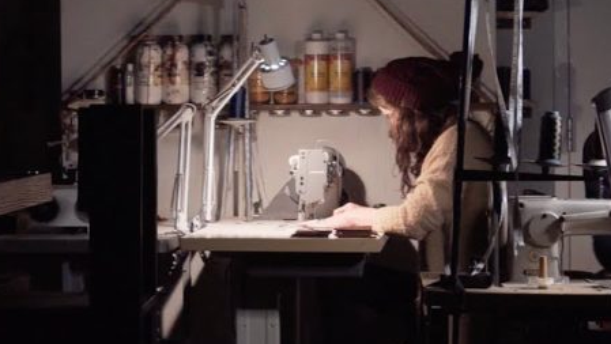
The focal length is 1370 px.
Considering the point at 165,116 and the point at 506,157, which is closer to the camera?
the point at 506,157

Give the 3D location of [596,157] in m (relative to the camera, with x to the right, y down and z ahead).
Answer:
(0.91, -0.05, 4.23)

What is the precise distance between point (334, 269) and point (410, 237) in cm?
30

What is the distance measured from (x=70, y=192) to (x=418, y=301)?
121 centimetres

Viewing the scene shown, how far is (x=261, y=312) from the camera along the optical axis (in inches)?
169

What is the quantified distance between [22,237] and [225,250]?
656mm

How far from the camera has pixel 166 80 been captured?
16.6ft

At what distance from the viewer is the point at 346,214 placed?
4.48 metres

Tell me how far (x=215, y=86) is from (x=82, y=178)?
11.3 feet

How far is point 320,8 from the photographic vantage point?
5176 mm

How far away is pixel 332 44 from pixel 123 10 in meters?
0.84

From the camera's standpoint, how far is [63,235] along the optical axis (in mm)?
4378

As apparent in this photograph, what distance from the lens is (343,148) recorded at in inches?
204

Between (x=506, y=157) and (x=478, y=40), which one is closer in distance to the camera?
(x=506, y=157)

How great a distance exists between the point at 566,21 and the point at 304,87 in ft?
4.37

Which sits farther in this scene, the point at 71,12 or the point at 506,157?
the point at 71,12

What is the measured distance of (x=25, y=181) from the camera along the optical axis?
2159 mm

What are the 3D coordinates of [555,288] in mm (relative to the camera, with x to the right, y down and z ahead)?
(607, 283, 3286)

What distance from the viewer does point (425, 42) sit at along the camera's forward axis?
5114 millimetres

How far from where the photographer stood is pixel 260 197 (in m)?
5.23

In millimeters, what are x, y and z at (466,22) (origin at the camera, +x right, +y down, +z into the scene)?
(380, -354, 3237)
